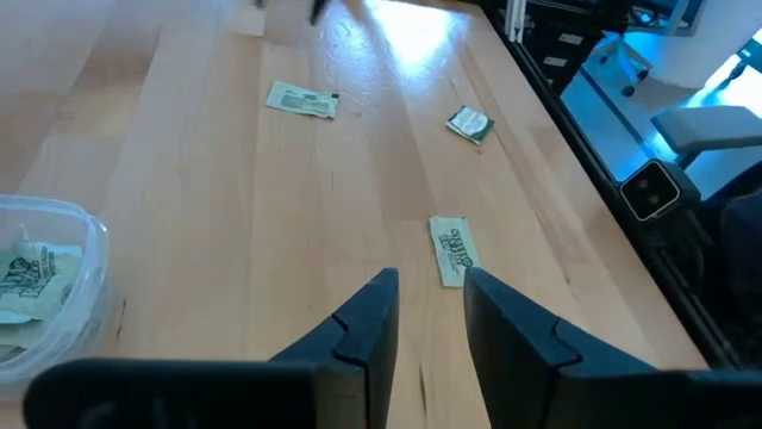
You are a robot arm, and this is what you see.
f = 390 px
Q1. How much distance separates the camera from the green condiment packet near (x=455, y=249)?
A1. 11.4 in from the camera.

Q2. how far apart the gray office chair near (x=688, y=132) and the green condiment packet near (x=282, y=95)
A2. I'd say 21.5 in.

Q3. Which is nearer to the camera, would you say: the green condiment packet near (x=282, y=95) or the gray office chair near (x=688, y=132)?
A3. The green condiment packet, I think.

